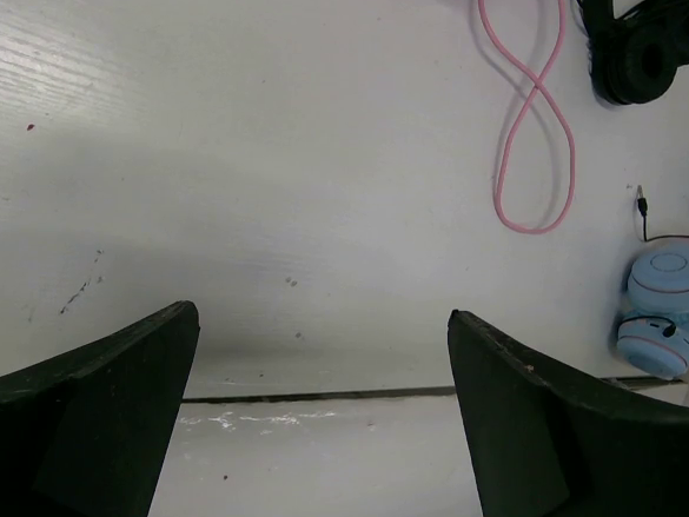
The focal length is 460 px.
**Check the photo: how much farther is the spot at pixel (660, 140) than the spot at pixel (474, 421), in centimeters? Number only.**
38.0

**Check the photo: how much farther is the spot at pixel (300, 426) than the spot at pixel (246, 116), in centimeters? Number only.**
7.0

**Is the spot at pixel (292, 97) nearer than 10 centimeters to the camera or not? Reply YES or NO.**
NO

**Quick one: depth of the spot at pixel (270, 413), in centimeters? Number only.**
32.3

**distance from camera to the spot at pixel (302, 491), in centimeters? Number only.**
35.3

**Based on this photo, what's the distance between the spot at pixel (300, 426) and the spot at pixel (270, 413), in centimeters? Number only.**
2.9

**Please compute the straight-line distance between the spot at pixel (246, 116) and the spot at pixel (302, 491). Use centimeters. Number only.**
27.8

